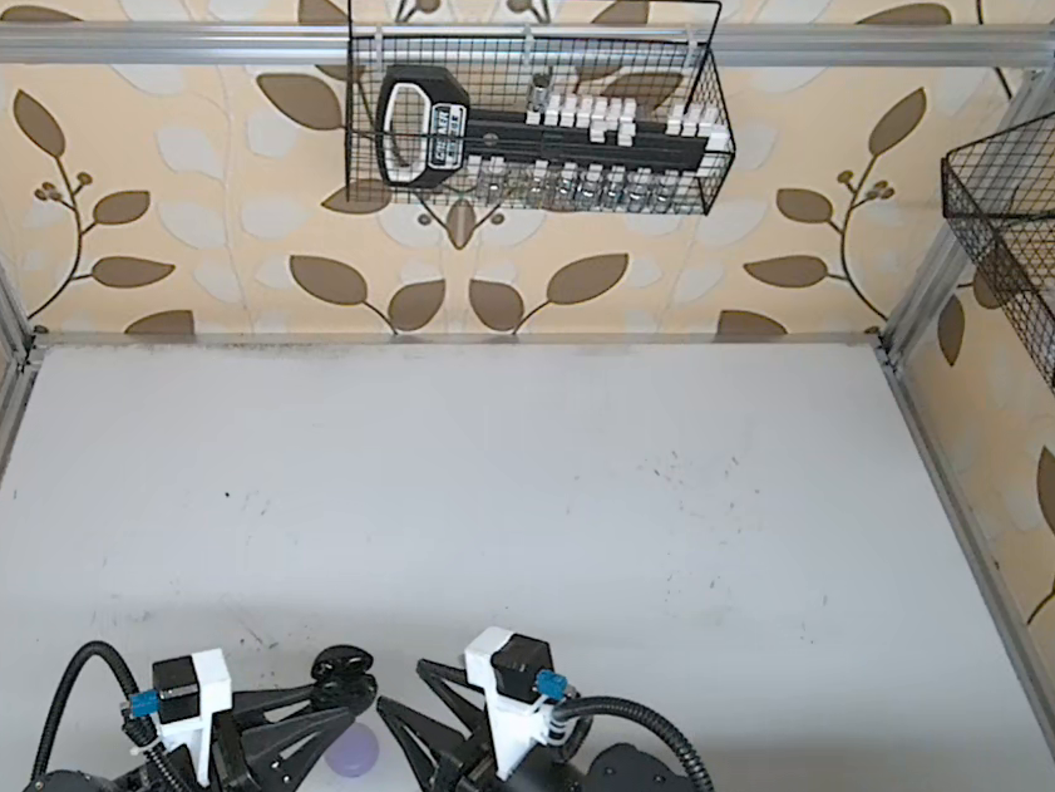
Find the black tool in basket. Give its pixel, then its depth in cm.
(427, 133), 85.1 cm
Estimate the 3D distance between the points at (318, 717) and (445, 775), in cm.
10.0
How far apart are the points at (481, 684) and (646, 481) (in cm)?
57.4
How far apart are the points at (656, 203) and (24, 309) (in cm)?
82.7
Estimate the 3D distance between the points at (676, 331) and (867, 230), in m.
0.26
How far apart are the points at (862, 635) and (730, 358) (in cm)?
41.1
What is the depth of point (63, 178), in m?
1.08
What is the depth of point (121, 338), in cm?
125.2
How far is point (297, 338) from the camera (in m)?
1.24
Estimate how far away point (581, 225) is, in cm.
113.6
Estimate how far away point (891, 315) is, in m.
1.23
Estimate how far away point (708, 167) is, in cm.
85.7
